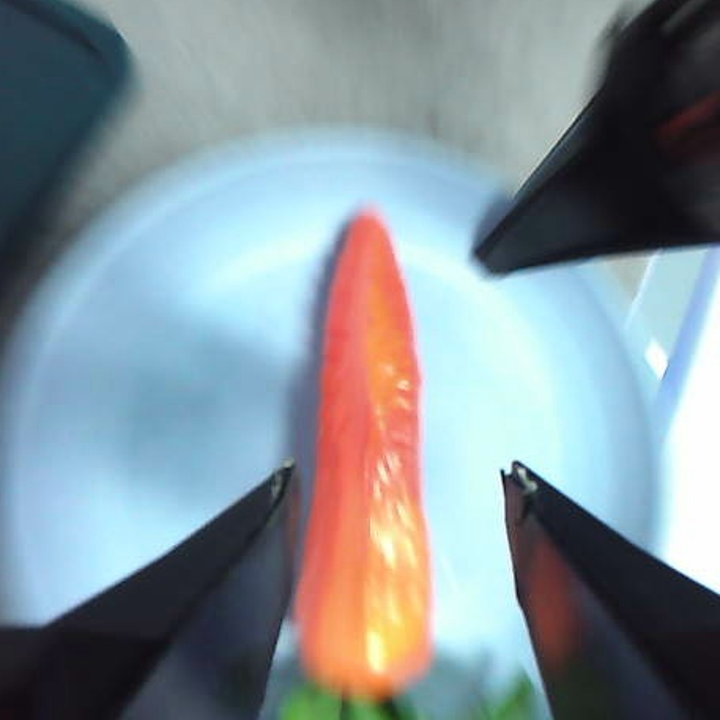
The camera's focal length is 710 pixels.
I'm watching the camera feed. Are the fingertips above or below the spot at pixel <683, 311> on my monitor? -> Below.
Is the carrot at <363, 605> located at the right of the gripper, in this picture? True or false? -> false
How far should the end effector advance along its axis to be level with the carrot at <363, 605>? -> 56 mm.
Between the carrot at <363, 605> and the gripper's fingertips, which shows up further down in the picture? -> The carrot at <363, 605>.
